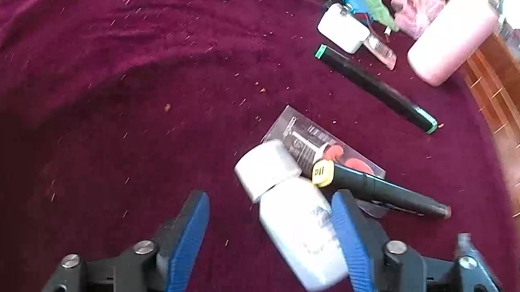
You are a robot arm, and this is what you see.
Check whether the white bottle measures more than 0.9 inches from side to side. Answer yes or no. Yes.
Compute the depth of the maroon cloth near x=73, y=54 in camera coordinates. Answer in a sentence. It's roughly 6.1 inches from the lens.
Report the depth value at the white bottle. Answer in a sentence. I'd estimate 4.7 inches.
